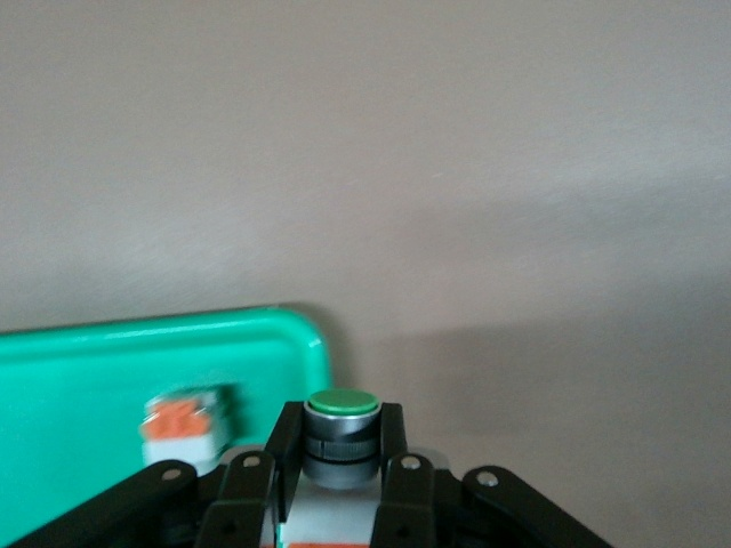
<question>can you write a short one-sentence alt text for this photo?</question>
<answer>a robot gripper holds a small cylinder with a green top beside a green tray on a plain greyish surface.</answer>
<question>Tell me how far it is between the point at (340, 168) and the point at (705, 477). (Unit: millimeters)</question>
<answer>281</answer>
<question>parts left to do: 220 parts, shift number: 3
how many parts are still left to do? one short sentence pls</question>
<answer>there are 220 parts left to do.</answer>
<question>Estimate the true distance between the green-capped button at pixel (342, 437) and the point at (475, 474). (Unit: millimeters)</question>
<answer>49</answer>
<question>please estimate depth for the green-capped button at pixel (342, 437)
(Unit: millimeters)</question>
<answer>145</answer>
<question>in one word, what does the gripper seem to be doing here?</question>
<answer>grasping</answer>
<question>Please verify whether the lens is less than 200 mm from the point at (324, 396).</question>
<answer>yes</answer>
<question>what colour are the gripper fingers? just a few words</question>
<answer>mostly black</answer>
